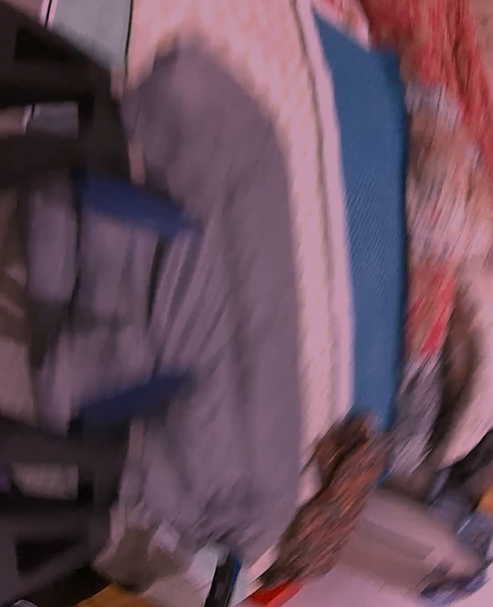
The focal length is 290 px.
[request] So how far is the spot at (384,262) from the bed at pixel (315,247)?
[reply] 247 mm
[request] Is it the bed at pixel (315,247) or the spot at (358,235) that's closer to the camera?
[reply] the bed at pixel (315,247)
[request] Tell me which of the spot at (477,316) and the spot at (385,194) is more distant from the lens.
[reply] the spot at (477,316)
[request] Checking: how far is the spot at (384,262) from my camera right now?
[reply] 557 mm
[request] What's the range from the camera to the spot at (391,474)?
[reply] 842 mm
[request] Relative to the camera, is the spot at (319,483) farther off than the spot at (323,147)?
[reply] yes
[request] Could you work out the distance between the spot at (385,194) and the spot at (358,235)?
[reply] 149 mm
